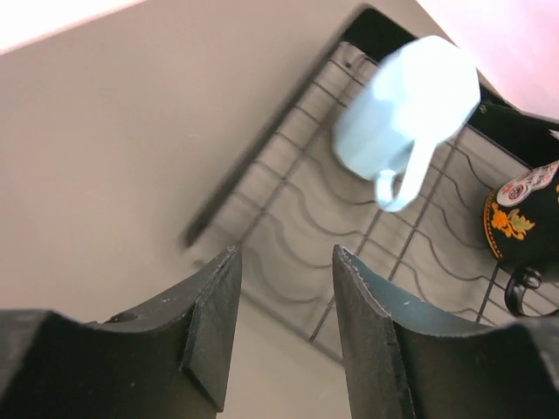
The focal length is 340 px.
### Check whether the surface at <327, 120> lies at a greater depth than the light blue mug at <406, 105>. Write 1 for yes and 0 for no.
1

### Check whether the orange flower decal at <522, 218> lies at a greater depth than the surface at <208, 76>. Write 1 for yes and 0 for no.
0

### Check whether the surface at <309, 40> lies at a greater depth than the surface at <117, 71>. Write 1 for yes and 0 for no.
1

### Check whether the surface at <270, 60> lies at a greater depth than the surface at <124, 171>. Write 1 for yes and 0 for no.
1

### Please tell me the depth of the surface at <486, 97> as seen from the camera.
Estimated at 323 mm.

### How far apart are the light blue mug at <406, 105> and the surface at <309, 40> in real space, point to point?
They're about 199 mm apart.

